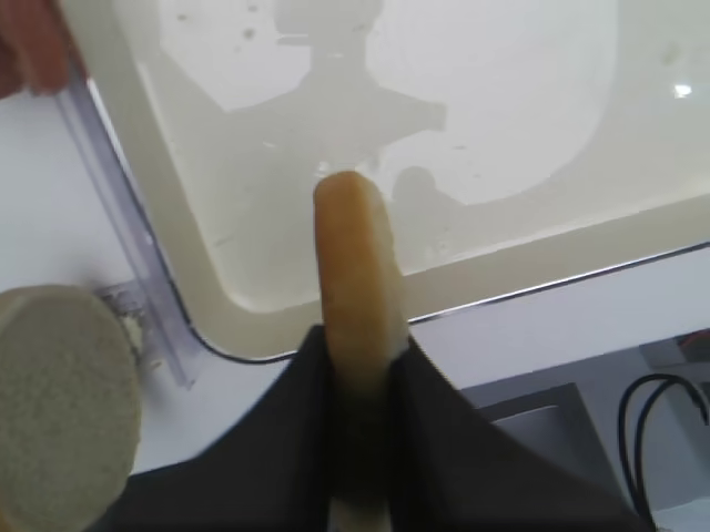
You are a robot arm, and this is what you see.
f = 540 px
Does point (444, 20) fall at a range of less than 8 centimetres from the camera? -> No
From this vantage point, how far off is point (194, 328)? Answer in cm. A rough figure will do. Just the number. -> 22
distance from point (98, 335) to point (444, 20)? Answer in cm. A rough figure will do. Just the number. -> 18
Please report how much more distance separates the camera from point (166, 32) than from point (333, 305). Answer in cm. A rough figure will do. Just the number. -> 10
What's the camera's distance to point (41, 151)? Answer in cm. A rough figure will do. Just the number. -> 22
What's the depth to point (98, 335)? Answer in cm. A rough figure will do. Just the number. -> 22
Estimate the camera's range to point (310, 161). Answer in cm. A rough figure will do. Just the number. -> 22
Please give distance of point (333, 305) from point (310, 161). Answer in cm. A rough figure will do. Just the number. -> 13
